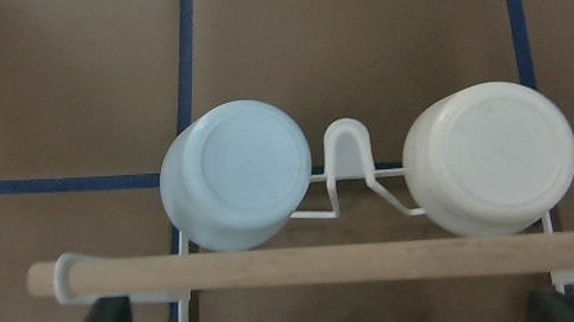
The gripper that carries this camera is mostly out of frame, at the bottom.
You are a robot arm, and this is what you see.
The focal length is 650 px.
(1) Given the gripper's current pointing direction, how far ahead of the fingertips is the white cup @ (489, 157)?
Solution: 149 mm
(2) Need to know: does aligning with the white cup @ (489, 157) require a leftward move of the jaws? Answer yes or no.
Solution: No
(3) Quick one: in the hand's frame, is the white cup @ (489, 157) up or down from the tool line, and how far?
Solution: Up by 2 mm
